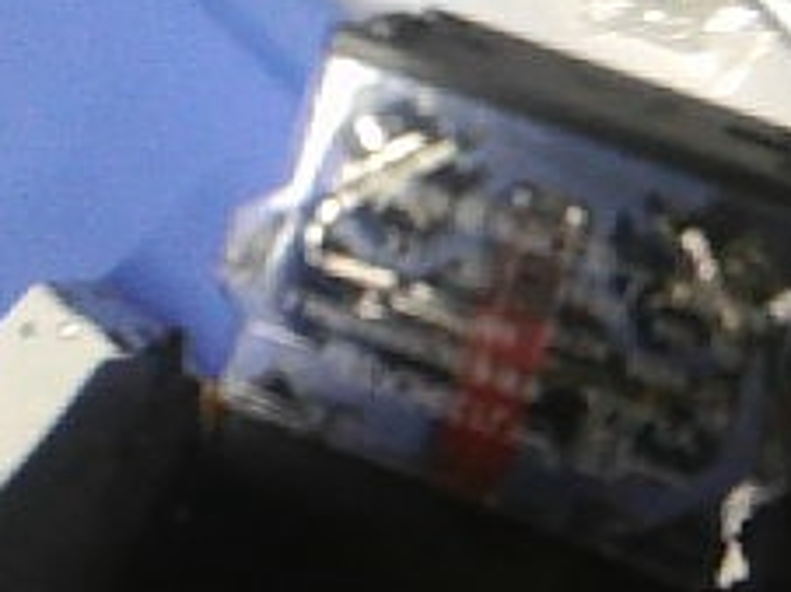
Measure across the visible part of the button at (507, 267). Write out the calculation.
True size ≈ 3.3 cm
Endpoints: (288, 180), (779, 377)
Apparent size = √((779 - 288)² + (377 - 180)²) = 529 px
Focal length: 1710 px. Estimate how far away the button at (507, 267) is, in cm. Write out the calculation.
Distance from the camera = focal length × true size / apparent size = 1710 × 3.3 / 529 = 10.7 cm
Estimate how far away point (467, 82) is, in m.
0.107
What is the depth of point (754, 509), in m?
0.111
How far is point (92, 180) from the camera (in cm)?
42.1
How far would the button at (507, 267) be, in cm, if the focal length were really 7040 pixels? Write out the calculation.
Distance from the camera = focal length × true size / apparent size = 7040 × 3.3 / 529 = 43.9 cm
